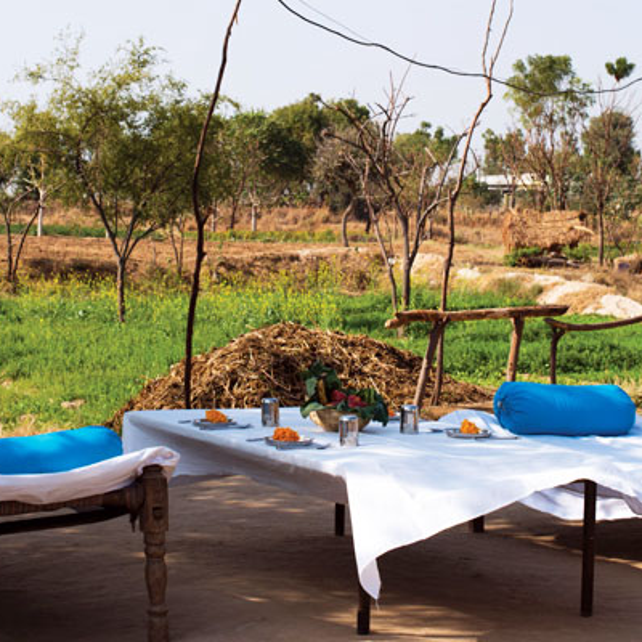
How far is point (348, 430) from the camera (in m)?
3.496
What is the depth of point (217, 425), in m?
4.137
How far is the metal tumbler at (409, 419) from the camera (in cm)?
388.5
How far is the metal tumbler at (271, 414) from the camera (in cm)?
410.9
